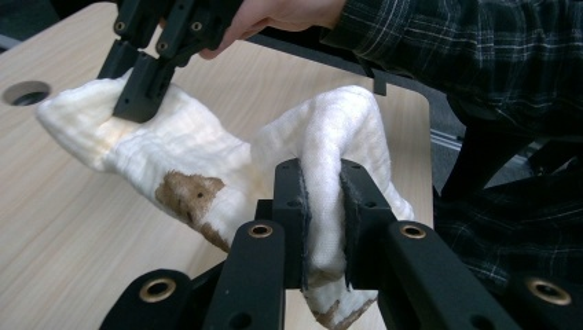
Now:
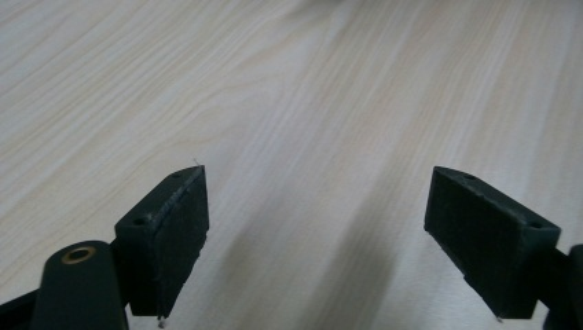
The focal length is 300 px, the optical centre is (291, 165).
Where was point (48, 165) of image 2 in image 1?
[128, 238]
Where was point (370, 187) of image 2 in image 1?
hidden
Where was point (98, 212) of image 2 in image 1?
[163, 254]
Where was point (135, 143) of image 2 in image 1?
[170, 220]
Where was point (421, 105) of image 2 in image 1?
hidden
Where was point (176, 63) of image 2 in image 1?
hidden
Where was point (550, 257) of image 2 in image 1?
on the gripper
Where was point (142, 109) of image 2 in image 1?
hidden
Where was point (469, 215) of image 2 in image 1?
on the gripper
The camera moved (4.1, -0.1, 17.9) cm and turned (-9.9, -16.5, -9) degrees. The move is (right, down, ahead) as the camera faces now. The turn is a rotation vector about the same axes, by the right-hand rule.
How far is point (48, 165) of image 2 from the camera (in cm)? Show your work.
Same point in image 1: (128, 238)
Lens distortion: small
Without the rotation = (128, 238) rotated by (9.9, 16.5, 9) degrees = (225, 163)
Parallax in x = 225 − 48 = 177 px
Pixels from centre = 225 − 291 = -66 px
Depth = (focal length × move right − pixels from centre × move ahead) ÷ parallax = (300 × 4.1 − (-66) × 17.9) ÷ 177 = (1230 − (-1181.4)) ÷ 177 = 2411.4 ÷ 177 = 13.6 cm
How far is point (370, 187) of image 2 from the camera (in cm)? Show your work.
Same point in image 1: hidden, so can't triangulate
Estimated depth ≈ 13.3 cm
